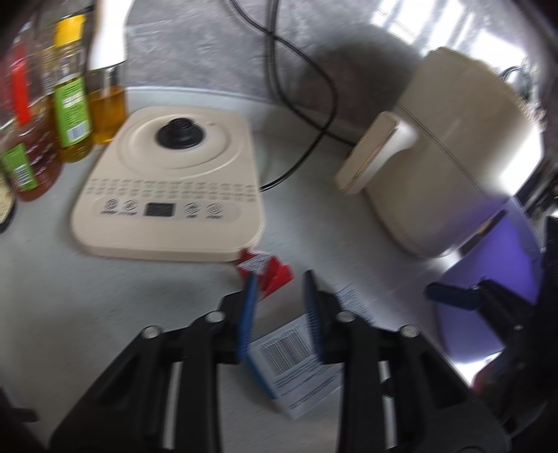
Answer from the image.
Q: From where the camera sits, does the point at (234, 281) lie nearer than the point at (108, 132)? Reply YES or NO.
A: YES
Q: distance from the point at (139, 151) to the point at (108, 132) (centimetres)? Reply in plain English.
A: Estimated: 9.5 centimeters.
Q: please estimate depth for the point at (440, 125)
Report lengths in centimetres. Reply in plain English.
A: Its depth is about 16.6 centimeters.
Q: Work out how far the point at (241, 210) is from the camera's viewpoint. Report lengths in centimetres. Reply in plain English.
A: Depth: 17.3 centimeters.
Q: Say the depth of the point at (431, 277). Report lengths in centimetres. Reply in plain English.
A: About 24.4 centimeters from the camera.
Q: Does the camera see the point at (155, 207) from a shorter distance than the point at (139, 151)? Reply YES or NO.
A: YES
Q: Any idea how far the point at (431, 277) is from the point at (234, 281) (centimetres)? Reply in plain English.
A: Close to 26.8 centimeters.
